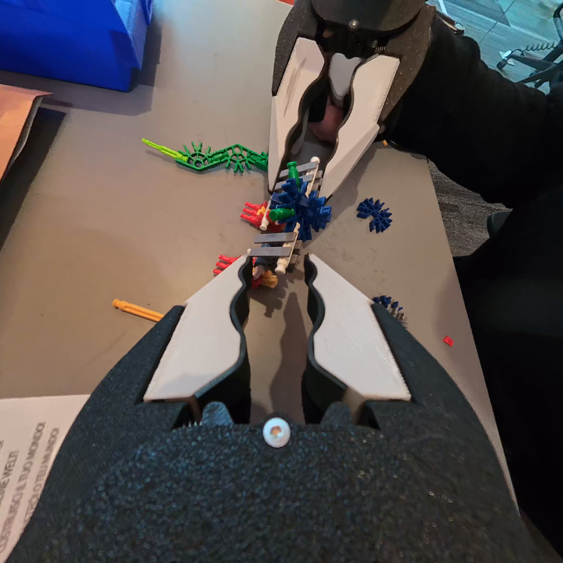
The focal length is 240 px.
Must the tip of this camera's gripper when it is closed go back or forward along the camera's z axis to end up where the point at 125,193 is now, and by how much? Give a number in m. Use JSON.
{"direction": "forward", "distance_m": 0.041}

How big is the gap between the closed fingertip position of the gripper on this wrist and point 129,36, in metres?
0.204

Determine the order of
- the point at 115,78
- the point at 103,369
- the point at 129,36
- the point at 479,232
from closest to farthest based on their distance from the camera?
the point at 103,369
the point at 129,36
the point at 115,78
the point at 479,232

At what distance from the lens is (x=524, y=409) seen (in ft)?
0.780

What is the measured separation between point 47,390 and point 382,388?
19.1cm

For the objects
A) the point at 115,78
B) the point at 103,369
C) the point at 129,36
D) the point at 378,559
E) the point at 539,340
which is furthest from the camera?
the point at 539,340

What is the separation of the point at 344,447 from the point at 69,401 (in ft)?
0.579

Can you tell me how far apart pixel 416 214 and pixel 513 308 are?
0.464 ft

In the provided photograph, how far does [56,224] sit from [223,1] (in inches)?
13.57

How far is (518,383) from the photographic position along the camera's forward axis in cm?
24.1

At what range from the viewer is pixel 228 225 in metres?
0.207

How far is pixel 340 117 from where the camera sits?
21.1 cm

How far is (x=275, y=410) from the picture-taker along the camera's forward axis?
0.171m

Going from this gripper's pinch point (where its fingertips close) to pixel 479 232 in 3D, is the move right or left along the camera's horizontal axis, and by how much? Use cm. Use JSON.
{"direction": "right", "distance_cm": 115.8}

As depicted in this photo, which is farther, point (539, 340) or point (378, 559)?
point (539, 340)

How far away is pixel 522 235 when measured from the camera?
0.261m

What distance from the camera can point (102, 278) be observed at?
6.69 inches

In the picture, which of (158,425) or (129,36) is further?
(129,36)

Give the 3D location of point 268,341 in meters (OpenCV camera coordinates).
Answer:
(-0.010, 0.047, 0.185)

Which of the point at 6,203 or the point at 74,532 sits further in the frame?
the point at 6,203

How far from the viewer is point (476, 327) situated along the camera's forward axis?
0.276 metres

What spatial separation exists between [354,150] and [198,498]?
0.610ft

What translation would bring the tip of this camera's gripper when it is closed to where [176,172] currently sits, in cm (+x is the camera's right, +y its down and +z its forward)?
(-9.3, -8.2, 5.8)

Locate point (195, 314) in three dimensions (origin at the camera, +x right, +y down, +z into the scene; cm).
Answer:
(-3.2, 1.2, 8.9)

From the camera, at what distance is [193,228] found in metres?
0.198

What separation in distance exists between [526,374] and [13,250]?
44.9 cm

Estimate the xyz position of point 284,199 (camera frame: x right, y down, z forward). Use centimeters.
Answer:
(0.2, -4.9, 14.0)
